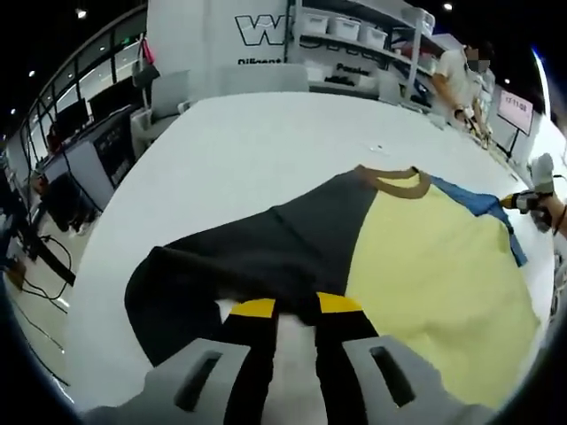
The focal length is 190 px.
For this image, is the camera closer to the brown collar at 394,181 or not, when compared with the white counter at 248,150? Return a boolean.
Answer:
true
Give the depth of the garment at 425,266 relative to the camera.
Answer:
0.142 m
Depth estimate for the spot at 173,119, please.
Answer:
1.440 m
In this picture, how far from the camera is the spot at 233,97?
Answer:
0.646 m
